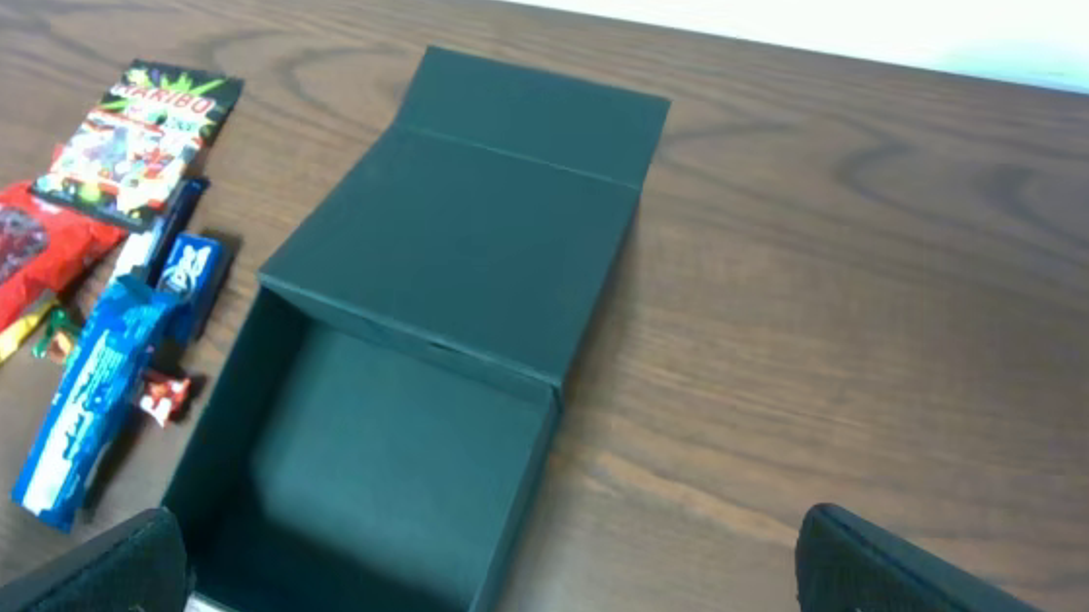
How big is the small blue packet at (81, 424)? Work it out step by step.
Real span ≈ 16.9 cm
Edges: (38, 517), (146, 287)
Apparent span = √((146 − 38)² + (517 − 287)²) = 254 px
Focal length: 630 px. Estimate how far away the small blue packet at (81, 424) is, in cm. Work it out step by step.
Distance from the camera = focal length × real span ÷ apparent span = 630 × 16.9 ÷ 254 = 41.9 cm
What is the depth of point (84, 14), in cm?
59.0
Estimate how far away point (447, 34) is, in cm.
51.7
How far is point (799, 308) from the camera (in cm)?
41.5
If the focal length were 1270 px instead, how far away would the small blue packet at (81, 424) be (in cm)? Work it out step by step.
Distance from the camera = focal length × real span ÷ apparent span = 1270 × 16.9 ÷ 254 = 84.5 cm
